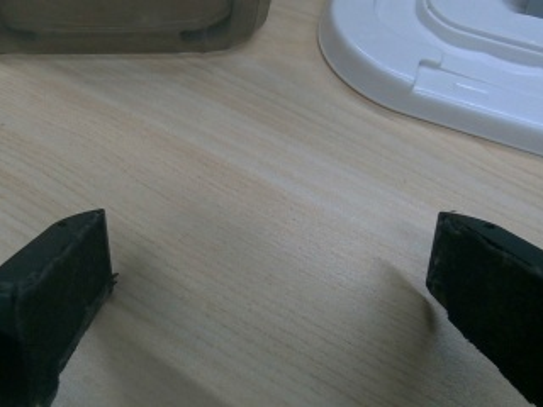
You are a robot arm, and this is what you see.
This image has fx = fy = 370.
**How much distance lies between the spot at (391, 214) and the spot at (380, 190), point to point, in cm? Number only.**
0.9

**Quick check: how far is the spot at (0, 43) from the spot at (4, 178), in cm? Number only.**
5.9

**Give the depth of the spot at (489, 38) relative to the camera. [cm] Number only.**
14.8

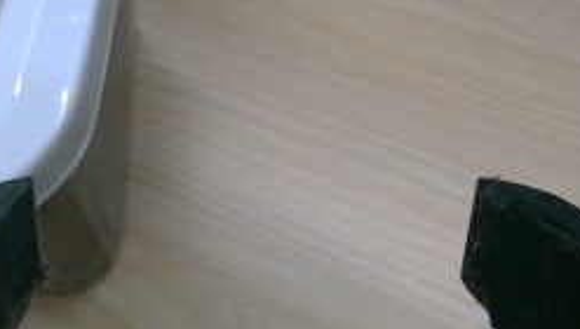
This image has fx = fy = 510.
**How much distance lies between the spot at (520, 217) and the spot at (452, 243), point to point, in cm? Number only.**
17.9

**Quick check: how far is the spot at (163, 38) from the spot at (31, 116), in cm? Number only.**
20.9

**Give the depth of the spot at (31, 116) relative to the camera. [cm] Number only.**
12.1

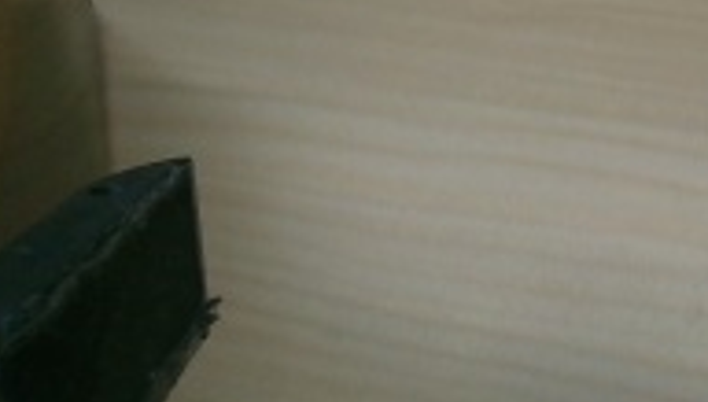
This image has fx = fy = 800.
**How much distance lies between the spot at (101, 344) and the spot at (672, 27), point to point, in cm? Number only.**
21.6

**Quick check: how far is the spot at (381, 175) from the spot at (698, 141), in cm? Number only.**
9.2

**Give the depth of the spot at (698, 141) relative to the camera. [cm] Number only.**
21.8

